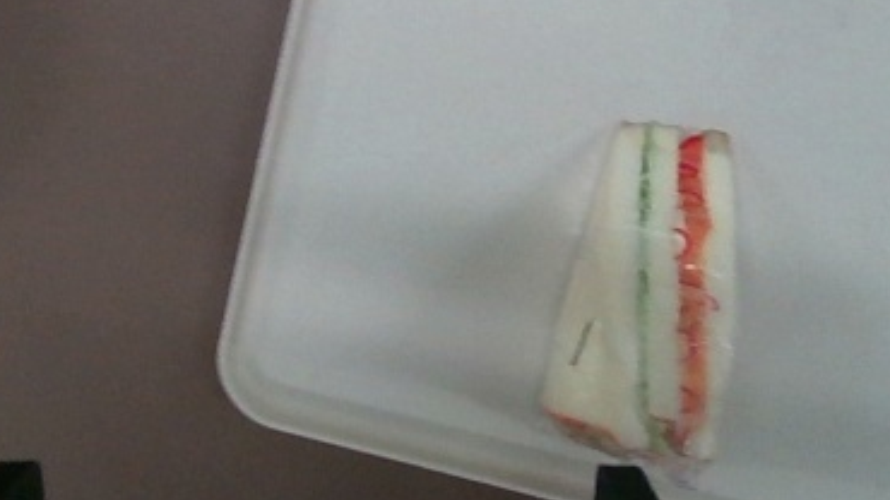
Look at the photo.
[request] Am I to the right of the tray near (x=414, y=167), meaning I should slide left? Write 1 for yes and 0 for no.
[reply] 0
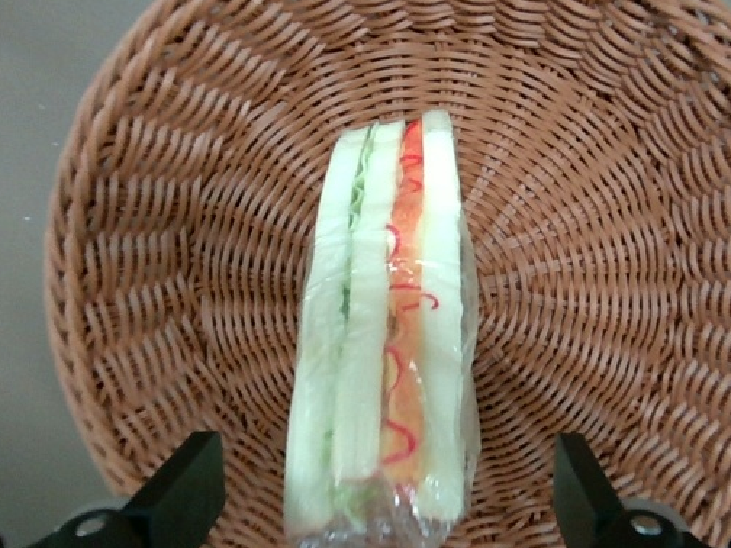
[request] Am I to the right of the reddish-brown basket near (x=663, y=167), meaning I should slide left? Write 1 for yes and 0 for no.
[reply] 0
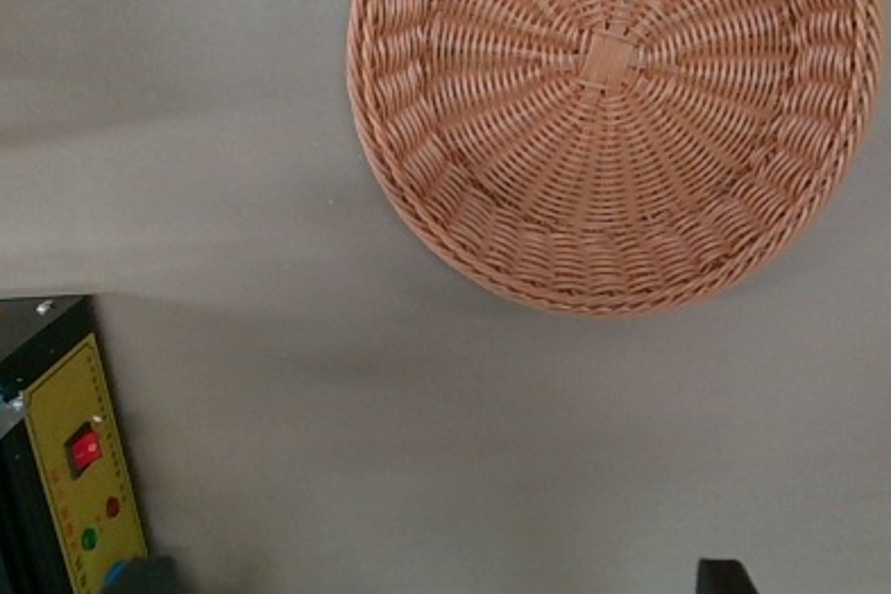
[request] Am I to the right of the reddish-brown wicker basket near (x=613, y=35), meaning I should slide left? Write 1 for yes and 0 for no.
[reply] 0
